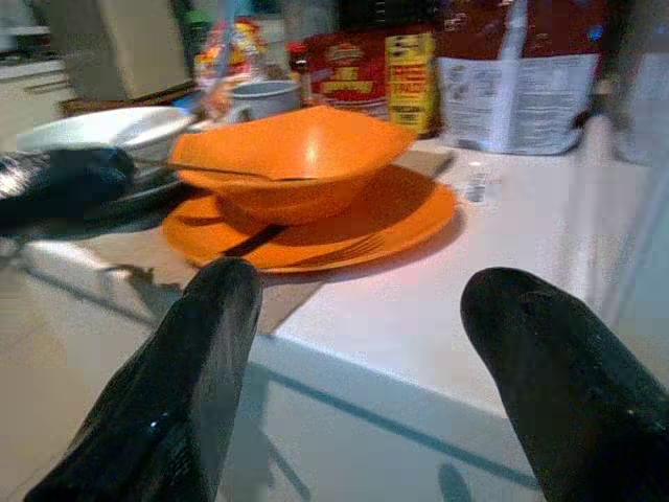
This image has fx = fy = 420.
Operator: What's the range from the camera to the point at <227, 31>? Report lengths in cm. Leave out the unit.
Robot: 60.9
Operator: Tell me which of the point at <221, 107> and the point at <240, 230> sits nearer to the lens.
Robot: point at <240, 230>
Operator: Give me the range from the camera to the point at <439, 432>. Report lengths in cm. Leave out the unit.
Robot: 20.6
Operator: Is the camera more than 5 cm away from the point at <552, 438>?
Robot: Yes
